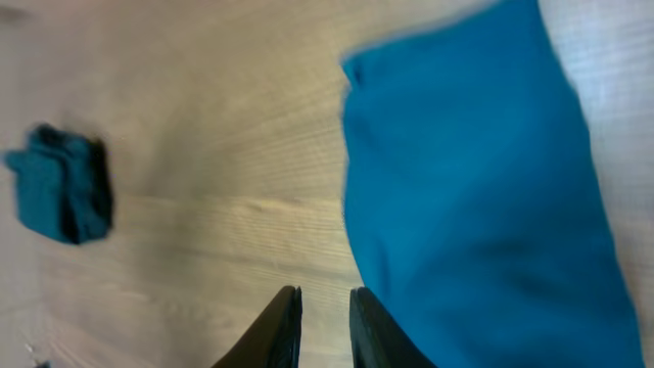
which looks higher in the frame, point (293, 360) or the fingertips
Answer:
In the frame, the fingertips appear higher than point (293, 360).
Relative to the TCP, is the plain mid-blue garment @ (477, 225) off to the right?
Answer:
yes
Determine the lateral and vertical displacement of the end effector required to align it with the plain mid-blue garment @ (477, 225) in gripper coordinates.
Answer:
It's 115 millimeters to the right and 62 millimeters down in the gripper's frame.
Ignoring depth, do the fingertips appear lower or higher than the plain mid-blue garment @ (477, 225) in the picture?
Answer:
In the picture, the fingertips appear lower than the plain mid-blue garment @ (477, 225).
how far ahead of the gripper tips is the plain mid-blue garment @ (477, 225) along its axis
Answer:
143 millimeters ahead.
